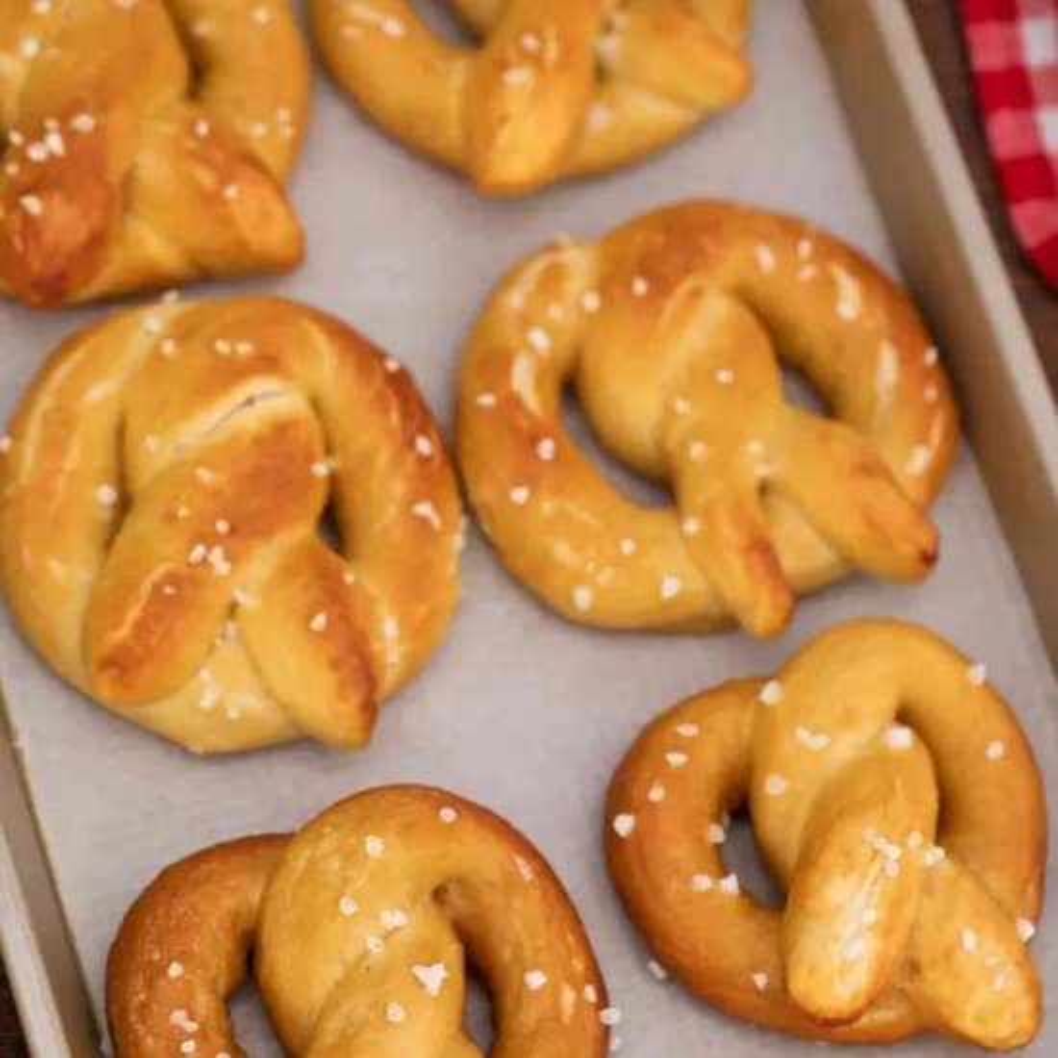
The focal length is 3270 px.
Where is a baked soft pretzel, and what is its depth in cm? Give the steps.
Pixel: (705, 422)
Endpoints: (458, 418), (955, 422)
Span in pixels = sqrt((955 - 458)^2 + (422 - 418)^2) = 497 px
Actual span ≈ 12.0 cm
Distance = focal length * actual span / span in pixels = 3270 * 12.0 / 497 = 79.0 cm
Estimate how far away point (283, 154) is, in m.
0.813
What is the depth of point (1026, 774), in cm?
76.2
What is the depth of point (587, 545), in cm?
77.5
